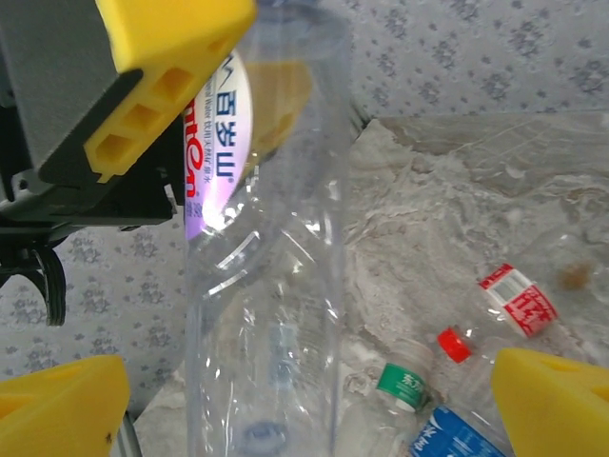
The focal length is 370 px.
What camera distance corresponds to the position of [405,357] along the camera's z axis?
349 millimetres

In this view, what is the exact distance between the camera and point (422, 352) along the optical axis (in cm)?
35.4

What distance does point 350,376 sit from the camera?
424mm

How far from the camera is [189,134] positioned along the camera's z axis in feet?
0.354

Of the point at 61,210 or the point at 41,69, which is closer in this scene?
the point at 41,69

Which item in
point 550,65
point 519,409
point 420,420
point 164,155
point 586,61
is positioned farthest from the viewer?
point 550,65

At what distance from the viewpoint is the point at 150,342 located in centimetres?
66.1

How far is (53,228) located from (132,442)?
59.6 cm

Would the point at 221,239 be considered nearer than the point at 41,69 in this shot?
No

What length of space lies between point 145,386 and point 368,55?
0.714m

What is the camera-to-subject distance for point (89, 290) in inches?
23.05

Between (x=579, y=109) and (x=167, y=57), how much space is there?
1.857 ft

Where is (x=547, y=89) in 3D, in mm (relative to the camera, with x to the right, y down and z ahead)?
(319, -183, 485)

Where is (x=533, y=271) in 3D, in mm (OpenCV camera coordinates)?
(230, 43, 372)

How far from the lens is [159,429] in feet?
1.837

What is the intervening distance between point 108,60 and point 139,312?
63.6 cm

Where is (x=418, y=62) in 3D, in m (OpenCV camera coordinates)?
(0.178, -0.264, 0.585)

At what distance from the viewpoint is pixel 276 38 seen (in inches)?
4.06

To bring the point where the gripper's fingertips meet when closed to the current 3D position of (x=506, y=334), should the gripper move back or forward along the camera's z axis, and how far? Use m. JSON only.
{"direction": "forward", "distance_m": 0.222}

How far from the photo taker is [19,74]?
8.6 centimetres

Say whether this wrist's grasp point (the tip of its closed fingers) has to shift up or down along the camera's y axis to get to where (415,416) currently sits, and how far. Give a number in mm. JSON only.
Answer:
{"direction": "down", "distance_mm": 145}

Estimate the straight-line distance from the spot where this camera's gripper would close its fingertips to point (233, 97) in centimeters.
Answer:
7.4

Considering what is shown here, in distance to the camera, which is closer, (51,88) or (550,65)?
(51,88)

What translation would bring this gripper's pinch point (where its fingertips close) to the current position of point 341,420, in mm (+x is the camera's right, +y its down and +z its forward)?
(37, 170, 303)

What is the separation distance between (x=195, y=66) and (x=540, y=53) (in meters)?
0.511

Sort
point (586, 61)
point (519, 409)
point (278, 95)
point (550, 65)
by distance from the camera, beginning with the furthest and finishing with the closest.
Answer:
point (550, 65)
point (586, 61)
point (278, 95)
point (519, 409)

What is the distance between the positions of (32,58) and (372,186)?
1.838 ft
